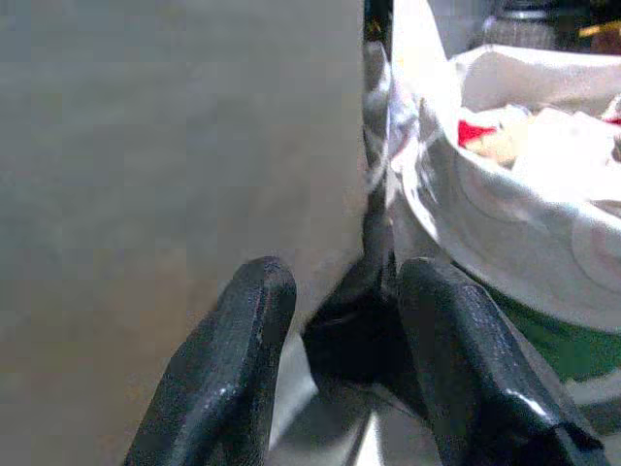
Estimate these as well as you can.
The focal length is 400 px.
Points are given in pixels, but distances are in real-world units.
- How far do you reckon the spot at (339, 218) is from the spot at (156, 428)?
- 27.0 cm
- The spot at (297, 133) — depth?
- 23.1 cm
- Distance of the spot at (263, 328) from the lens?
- 6.8 cm
